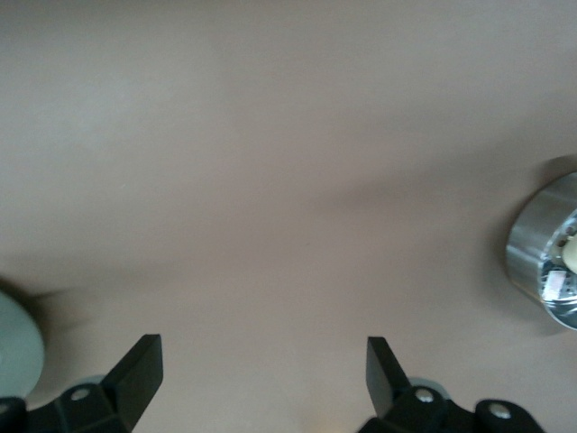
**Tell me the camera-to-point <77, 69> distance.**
44.8cm

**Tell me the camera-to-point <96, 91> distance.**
45.7cm

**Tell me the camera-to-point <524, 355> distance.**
62.9cm

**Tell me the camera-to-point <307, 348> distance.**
60.2cm

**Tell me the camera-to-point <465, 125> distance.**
49.3cm

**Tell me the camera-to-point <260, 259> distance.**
54.3cm

